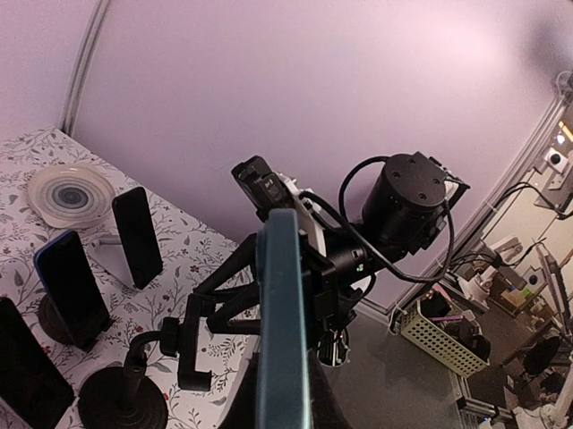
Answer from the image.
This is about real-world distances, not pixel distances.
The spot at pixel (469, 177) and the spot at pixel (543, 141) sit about 20.5 cm from each other.
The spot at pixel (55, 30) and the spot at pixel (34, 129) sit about 25.6 cm from each other.
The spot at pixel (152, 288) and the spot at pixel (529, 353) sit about 323.4 cm from each other.
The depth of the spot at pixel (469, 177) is 58.4 cm.
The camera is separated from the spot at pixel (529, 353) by 202.2 cm.
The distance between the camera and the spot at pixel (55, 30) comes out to 47.1 cm.
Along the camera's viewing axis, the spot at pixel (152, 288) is 46.1 cm out.
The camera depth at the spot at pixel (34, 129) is 57.9 cm.
